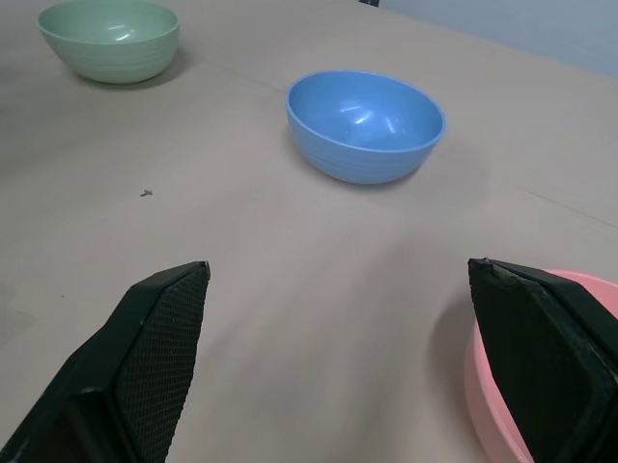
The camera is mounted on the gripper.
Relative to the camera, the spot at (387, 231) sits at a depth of 285 mm.
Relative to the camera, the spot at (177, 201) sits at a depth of 281 mm.
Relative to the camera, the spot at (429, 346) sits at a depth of 226 mm.
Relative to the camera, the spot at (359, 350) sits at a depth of 219 mm.
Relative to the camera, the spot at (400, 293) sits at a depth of 249 mm.
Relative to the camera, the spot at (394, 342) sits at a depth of 225 mm.
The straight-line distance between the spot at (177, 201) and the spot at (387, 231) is 158 mm.
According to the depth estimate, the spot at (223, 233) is 264 mm from the camera.
